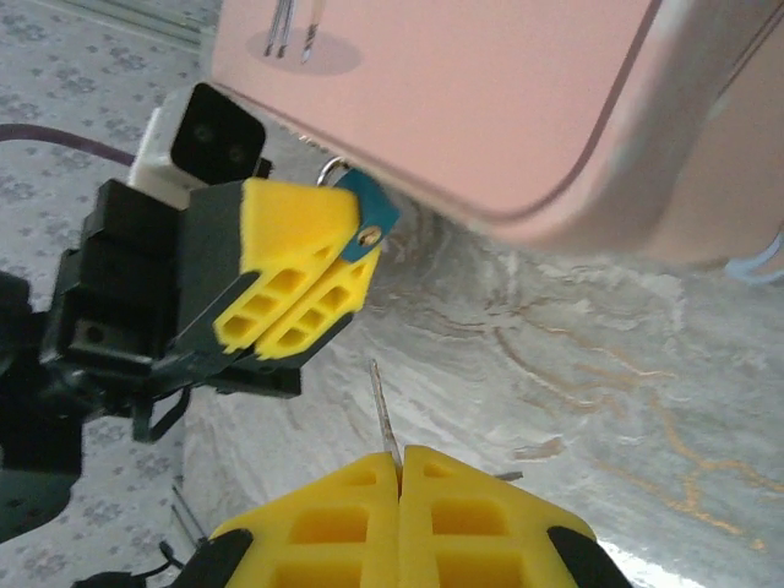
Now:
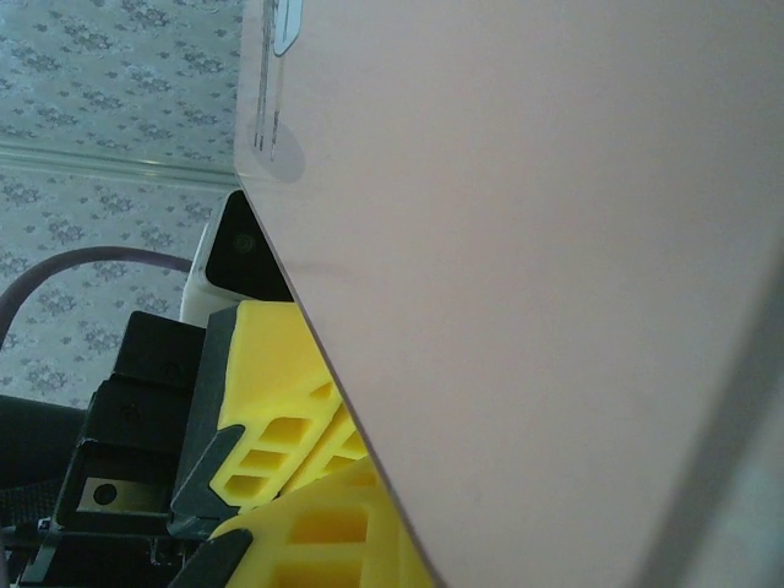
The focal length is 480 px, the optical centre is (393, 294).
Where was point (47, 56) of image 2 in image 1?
out of view
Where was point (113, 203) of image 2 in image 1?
[19, 27]
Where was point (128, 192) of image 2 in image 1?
[38, 17]
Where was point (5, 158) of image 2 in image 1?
out of view
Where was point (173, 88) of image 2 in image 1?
out of view
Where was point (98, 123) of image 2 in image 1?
out of view
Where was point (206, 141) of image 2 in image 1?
out of view
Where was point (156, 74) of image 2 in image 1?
out of view
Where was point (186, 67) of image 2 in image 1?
out of view
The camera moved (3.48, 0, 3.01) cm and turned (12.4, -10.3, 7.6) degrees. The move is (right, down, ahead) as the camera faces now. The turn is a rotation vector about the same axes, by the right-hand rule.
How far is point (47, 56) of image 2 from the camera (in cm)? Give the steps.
In image 1: out of view, so can't triangulate
Estimated depth ≈ 59.7 cm
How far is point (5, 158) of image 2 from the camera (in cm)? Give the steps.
In image 1: out of view, so can't triangulate
Estimated depth ≈ 73.7 cm
